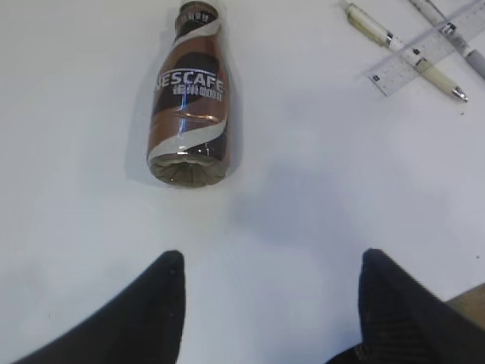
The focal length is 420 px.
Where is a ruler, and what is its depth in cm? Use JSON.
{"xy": [394, 74], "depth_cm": 37.6}
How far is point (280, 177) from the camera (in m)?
0.335
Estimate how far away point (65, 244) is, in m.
0.302
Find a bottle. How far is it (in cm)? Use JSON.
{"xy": [189, 150], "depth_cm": 27.2}
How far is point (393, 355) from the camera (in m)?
0.093
